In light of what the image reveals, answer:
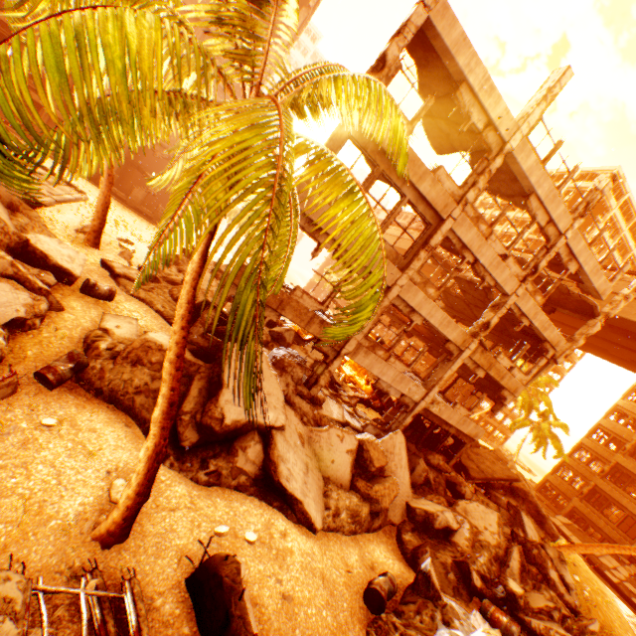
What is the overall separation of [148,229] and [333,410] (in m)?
22.5

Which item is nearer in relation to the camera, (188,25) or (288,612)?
(188,25)

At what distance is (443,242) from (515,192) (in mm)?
3276

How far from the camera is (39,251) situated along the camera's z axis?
9.22 m

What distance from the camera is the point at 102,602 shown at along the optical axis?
167 inches

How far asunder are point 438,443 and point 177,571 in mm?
13737

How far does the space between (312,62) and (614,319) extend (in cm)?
7409

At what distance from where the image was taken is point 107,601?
14.1 feet

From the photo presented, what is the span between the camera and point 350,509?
9.28m

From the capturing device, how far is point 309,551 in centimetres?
727

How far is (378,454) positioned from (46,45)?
12.0m

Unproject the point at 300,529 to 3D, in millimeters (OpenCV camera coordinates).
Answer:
(-425, 5157, 7766)

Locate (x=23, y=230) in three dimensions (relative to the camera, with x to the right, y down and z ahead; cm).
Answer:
(-963, -288, 1040)

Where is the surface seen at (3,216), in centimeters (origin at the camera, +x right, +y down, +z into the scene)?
(-957, -310, 968)

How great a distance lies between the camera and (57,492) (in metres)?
5.31

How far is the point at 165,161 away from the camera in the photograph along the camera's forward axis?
35438 millimetres

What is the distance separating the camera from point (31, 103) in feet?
8.61

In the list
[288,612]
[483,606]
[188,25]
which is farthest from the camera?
[483,606]

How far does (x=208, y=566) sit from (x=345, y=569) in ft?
14.7

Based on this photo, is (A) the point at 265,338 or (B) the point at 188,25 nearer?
(B) the point at 188,25

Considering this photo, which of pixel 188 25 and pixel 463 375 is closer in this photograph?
pixel 188 25

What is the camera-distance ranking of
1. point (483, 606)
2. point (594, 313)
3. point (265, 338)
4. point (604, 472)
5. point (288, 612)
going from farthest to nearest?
point (604, 472), point (594, 313), point (265, 338), point (483, 606), point (288, 612)

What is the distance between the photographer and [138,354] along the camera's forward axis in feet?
28.1
